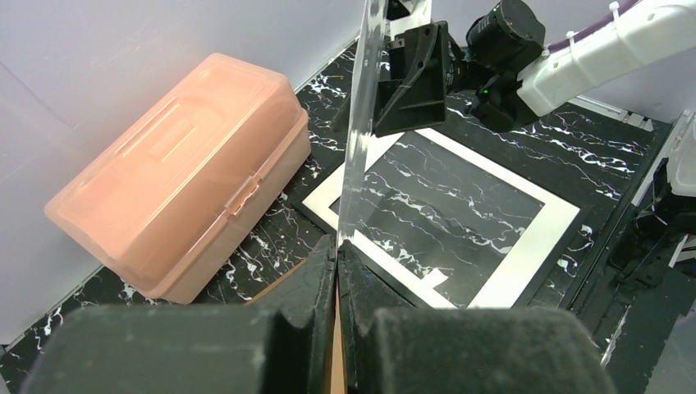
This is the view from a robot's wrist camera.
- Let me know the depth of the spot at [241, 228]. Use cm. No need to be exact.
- It's about 65 cm away.
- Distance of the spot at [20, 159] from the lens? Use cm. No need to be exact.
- It's 55 cm away.
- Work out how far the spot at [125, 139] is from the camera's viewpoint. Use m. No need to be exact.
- Approximately 0.58 m.
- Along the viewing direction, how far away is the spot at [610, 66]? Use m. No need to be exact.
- I'd say 0.36 m.
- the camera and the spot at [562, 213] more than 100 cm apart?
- no
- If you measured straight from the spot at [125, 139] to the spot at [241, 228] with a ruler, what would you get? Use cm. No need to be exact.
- Close to 24 cm.
